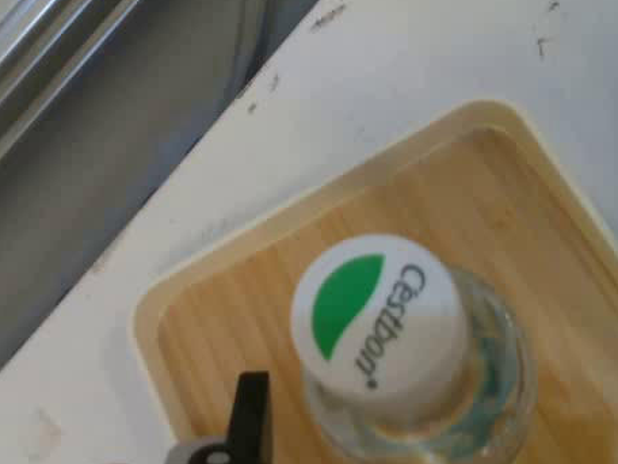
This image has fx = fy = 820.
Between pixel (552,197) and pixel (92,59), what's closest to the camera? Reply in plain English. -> Pixel (552,197), it seems.
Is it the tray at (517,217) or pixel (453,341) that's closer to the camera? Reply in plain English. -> It's pixel (453,341).
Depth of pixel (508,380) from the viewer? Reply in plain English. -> Estimated at 18.9 cm.
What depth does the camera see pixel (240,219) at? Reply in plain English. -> Its depth is about 37.6 cm.
